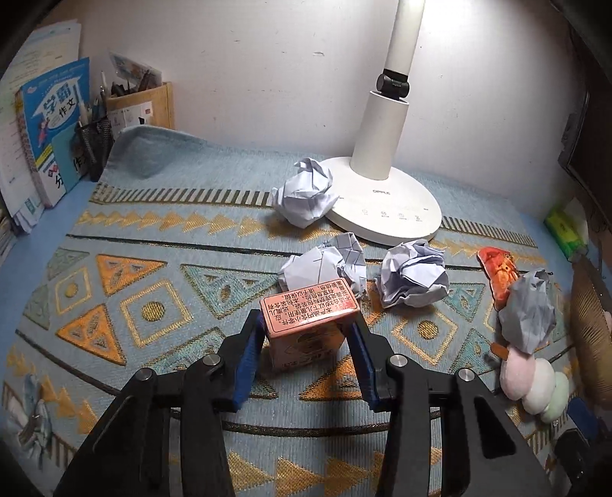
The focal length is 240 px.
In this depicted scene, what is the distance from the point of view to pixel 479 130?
0.251 metres

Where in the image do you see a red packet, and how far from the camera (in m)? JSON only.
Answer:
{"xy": [497, 272], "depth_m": 0.182}

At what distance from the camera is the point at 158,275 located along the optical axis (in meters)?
0.156

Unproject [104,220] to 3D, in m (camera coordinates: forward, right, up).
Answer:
(0.188, -0.219, 0.038)

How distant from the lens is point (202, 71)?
0.216 metres

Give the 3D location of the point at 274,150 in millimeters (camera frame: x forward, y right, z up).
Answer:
(305, -41, 146)

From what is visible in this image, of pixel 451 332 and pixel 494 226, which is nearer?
pixel 451 332

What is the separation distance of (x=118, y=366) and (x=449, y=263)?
28.9 centimetres

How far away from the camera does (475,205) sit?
30.3 centimetres

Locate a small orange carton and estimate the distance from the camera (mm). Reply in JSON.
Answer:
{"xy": [310, 325], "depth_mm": 91}

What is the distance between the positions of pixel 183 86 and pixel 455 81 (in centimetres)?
37.6

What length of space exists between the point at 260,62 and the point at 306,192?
0.679 ft

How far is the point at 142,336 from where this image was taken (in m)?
0.122

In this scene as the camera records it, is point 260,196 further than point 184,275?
Yes

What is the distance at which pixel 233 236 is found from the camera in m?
0.192

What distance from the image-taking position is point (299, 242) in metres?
0.196

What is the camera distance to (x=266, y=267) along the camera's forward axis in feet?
0.574

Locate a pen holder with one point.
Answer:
[96, 134]

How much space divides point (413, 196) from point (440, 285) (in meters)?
0.146

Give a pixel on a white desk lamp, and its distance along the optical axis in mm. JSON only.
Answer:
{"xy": [383, 207], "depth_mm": 220}
